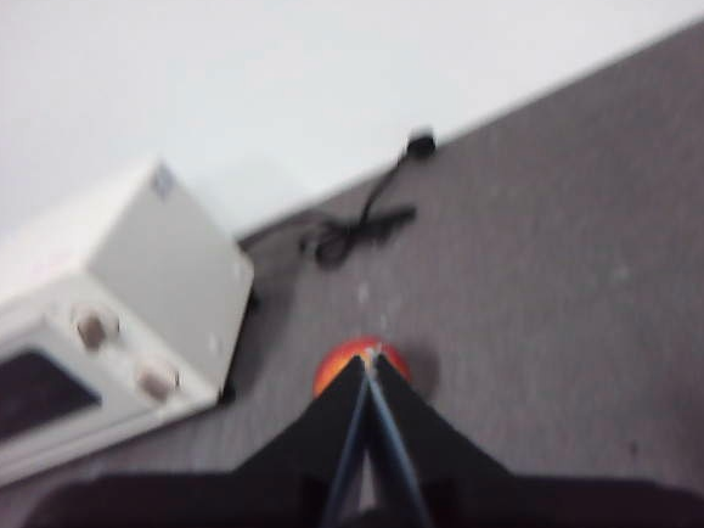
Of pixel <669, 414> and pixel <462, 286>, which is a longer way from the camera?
pixel <462, 286>
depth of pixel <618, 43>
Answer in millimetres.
676
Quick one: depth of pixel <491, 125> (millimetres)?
715
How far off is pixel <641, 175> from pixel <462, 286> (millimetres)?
190
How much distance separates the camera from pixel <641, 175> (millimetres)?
492
